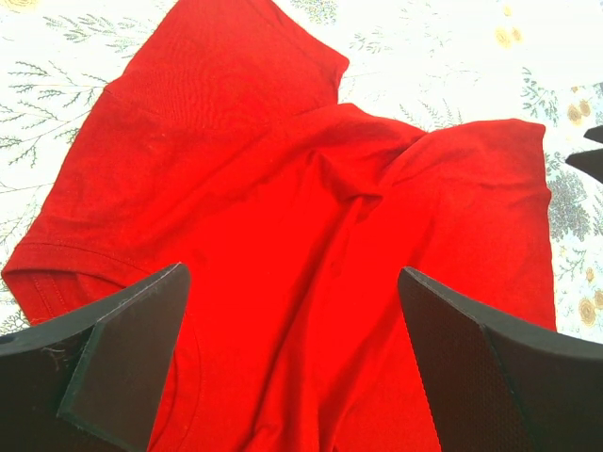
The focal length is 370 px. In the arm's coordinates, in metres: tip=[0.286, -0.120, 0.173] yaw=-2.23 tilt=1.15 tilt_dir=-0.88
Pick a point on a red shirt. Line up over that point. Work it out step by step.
Red shirt: pixel (312, 207)
Where the gripper would land: (202, 292)
Offset right in the image ≈ 0.095 m
Offset up in the image ≈ 0.078 m
Image right, in the arm's axes = (cos(yaw), sin(yaw)) = (cos(-2.23), sin(-2.23)) = (-0.612, -0.790)
Image up, in the arm's axes = (-sin(yaw), cos(yaw)) = (0.790, -0.612)
Move = offset right × image right + offset up × image up = 0.095 × (-0.612, -0.790) + 0.078 × (0.790, -0.612) = (0.003, -0.123) m
Goal = tip + move = (0.286, -0.120) + (0.003, -0.123) = (0.289, -0.243) m
Distance to move = √(0.003² + (-0.123)²) = 0.123 m
Lined up already (within 0.02 m)? 0.123 ≥ 0.02, so no
